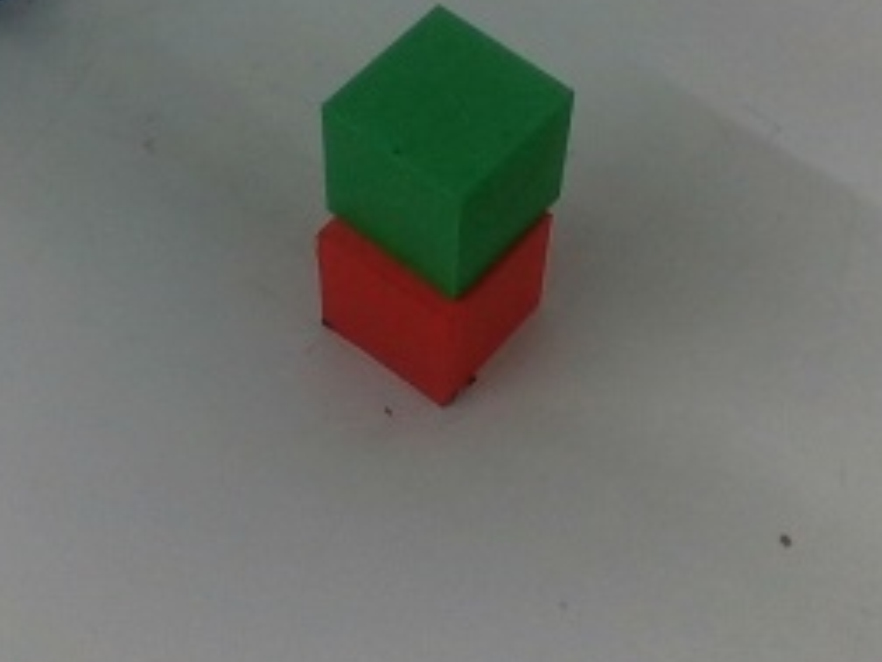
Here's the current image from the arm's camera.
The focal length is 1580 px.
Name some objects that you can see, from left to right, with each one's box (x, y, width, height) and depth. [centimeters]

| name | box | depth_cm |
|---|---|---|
| red cube | [318, 214, 235, 192] | 45.4 |
| green cube | [322, 7, 252, 291] | 40.4 |

